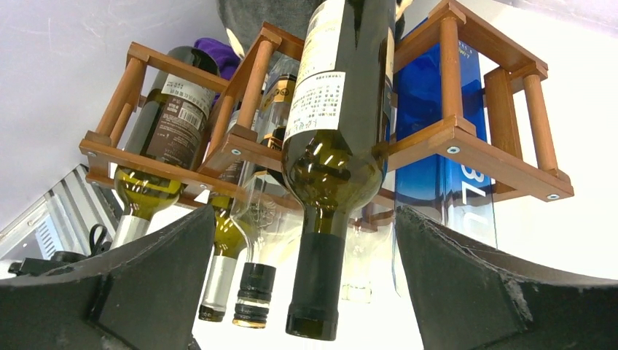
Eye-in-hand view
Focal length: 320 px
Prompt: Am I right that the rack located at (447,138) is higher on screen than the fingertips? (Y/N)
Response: Y

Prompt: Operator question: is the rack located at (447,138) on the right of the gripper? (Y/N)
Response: Y

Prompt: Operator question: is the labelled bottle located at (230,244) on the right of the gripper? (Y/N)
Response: N

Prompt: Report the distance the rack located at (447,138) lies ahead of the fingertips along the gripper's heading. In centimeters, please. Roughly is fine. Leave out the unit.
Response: 6

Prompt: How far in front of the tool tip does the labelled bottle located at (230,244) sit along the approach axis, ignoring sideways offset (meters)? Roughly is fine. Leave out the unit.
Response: 0.08

